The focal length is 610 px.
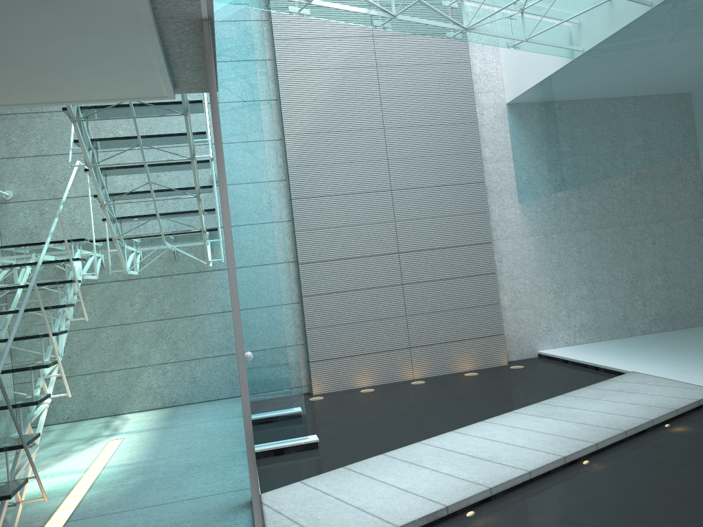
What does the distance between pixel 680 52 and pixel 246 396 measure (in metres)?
3.67

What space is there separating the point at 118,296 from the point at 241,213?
2241 mm

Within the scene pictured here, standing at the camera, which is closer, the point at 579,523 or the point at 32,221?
the point at 579,523

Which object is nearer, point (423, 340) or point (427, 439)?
point (427, 439)

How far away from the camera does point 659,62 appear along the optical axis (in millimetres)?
4256

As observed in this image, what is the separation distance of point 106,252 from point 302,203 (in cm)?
186

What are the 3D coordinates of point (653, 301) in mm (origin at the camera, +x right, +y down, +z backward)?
(3331, 652, -6702)

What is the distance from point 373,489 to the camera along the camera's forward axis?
116 inches

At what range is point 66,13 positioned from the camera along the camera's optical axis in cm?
199

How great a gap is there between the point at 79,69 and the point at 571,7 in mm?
3899

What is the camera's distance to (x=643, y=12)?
4.35 m

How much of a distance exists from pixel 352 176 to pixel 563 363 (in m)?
2.73

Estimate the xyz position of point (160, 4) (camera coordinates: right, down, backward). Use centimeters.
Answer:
(-66, -82, -209)

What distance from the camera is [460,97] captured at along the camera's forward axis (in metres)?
6.21

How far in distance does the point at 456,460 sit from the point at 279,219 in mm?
1862

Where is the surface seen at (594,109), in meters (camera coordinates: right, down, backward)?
(2.01, -1.10, -5.03)

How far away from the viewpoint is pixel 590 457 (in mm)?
3209

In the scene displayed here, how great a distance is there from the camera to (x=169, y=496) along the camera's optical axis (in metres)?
3.18

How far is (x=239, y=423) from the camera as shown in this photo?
15.3 feet

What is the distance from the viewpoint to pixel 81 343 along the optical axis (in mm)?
5507

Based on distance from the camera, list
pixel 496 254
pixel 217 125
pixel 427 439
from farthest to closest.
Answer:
pixel 496 254 → pixel 427 439 → pixel 217 125

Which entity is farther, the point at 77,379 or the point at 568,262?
the point at 568,262

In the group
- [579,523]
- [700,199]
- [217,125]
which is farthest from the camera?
[700,199]
